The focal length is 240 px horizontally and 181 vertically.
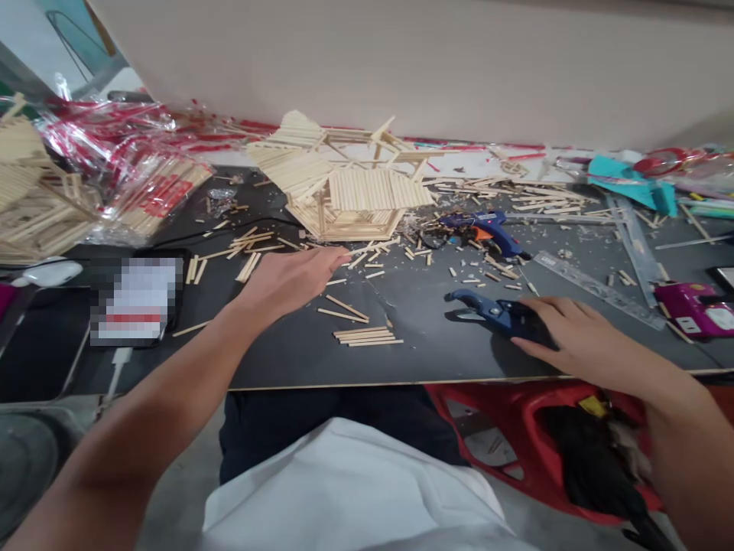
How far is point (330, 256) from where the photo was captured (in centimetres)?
24.9

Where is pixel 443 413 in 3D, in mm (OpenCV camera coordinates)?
(237, 576, 787)

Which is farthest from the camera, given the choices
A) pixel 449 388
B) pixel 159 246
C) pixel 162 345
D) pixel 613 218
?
pixel 449 388

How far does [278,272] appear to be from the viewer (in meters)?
0.229

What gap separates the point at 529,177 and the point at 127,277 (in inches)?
27.57

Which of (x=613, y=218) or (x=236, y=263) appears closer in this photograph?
(x=236, y=263)

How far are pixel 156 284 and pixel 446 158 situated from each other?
579 mm

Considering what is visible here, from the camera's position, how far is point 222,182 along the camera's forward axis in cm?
39.6

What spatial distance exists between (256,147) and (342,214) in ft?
0.524

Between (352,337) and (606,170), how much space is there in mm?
665

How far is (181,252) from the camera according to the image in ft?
1.049

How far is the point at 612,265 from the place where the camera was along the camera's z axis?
43.8 cm

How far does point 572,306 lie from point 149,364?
1.656 ft

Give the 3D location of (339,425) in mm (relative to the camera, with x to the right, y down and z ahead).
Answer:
(-36, 253, 305)

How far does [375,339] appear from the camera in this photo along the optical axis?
30.3 centimetres

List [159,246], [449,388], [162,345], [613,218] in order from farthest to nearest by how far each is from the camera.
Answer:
[449,388]
[613,218]
[159,246]
[162,345]

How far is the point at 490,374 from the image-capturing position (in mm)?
315

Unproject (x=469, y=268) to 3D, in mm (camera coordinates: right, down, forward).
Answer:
(154, -13, 387)

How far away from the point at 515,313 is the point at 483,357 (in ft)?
0.298

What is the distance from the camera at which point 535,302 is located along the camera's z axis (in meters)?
0.326

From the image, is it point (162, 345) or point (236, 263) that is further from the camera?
point (236, 263)

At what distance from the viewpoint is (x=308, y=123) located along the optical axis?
31.9 centimetres
